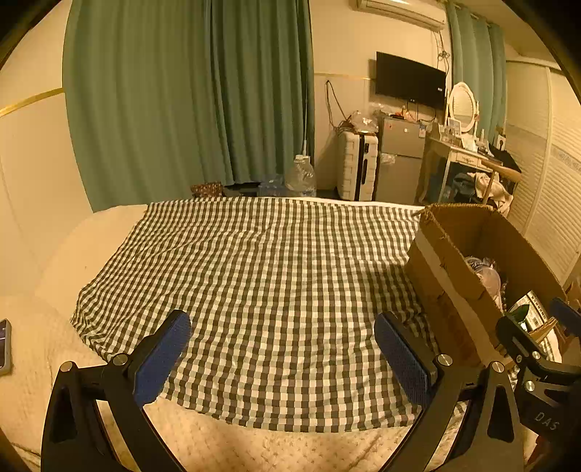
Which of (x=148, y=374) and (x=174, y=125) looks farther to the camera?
(x=174, y=125)

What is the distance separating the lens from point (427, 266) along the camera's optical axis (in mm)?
304

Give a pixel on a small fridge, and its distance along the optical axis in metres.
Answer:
(399,160), 1.498 metres

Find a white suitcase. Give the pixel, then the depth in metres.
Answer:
(358, 165), 1.582 metres

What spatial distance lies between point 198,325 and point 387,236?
0.428m

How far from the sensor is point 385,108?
5.107 ft

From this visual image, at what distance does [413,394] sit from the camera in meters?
0.065

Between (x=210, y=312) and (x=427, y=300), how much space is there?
1.202 feet

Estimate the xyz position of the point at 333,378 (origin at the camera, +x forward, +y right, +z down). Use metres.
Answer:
(0.253, 0.068, 0.171)

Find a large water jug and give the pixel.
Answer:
[301,176]

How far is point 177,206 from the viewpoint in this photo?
0.593 m

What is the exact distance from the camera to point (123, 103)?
0.694 meters

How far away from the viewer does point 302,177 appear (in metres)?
1.578

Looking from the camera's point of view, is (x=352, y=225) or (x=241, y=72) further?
(x=241, y=72)

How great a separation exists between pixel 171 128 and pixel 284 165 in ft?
3.867

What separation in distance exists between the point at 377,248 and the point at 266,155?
1889mm

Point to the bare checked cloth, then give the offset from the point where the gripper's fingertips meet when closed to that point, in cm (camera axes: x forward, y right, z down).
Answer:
(272, 272), offset (28.7, -1.6, 1.1)

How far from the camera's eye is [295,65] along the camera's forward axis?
1483 millimetres

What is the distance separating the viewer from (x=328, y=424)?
20.5cm

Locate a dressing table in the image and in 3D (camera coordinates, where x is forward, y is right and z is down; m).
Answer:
[461, 156], at (1.282, 1.488, -0.761)

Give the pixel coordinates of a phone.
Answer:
[4, 347]

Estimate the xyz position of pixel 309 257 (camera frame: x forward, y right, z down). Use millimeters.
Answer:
(440, 56, 17)

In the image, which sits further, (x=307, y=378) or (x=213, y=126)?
(x=213, y=126)
